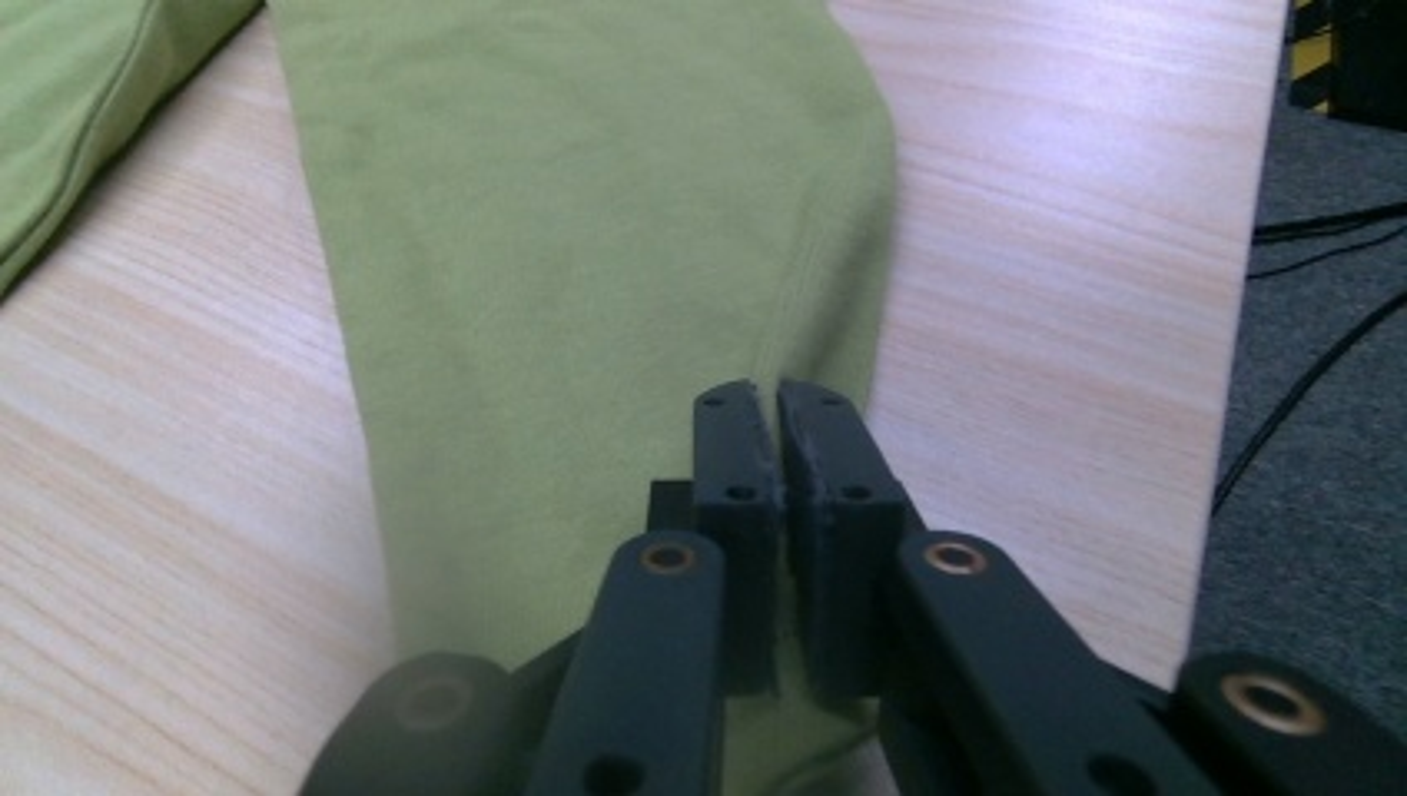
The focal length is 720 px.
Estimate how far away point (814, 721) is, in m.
0.083
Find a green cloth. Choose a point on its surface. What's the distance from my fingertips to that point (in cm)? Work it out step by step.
Where the fingertips would meet: pixel (758, 452), depth: about 11.2 cm
Green cloth: pixel (602, 167), depth: about 15.0 cm
Ahead = object depth - fingertip depth = 15.0 - 11.2 = 3.8 cm
Right of the fingertips: about -3.0 cm
Down from the fingertips: about -5.7 cm
Distance = sqrt(ahead^2 + right^2 + down^2) = sqrt(3.8^2 + (-3.0)^2 + (-5.7)^2) = 7.5 cm
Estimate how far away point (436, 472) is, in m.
0.107
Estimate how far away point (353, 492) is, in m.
0.121
